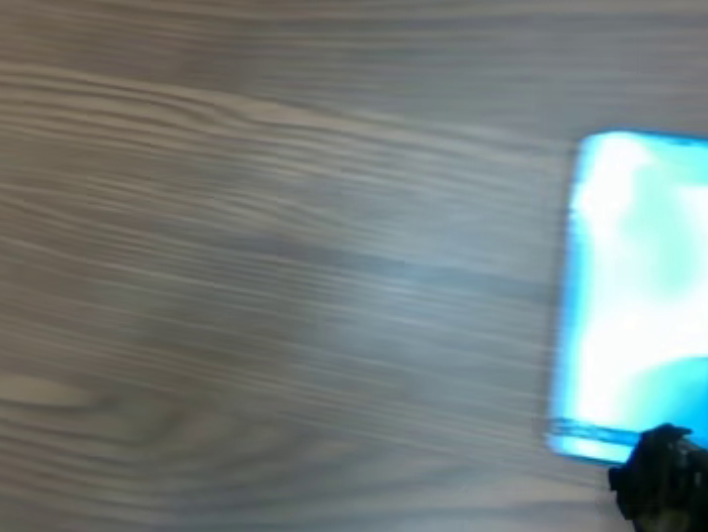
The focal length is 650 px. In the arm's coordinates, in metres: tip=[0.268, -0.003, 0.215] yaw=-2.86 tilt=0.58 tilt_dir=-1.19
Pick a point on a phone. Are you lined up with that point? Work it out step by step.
Phone: pixel (667, 189)
Going straight down, the gripper lands at: (305, 369)
Offset right in the picture ≈ 0.172 m
Offset up in the picture ≈ 0.087 m
Picture right, in the arm's axes = (cos(yaw), sin(yaw)) = (cos(-2.86), sin(-2.86)) = (-0.961, -0.278)
Picture up, in the arm's axes = (-sin(yaw), cos(yaw)) = (0.278, -0.961)
Move = offset right × picture right + offset up × picture up = 0.172 × (-0.961, -0.278) + 0.087 × (0.278, -0.961) = (-0.141, -0.131) m
Target = tip + move = (0.268, -0.003) + (-0.141, -0.131) = (0.127, -0.134) m
Distance to move = √((-0.141)² + (-0.131)²) = 0.192 m
Lined up (within 0.02 m)? 0.192 ≥ 0.02, so no
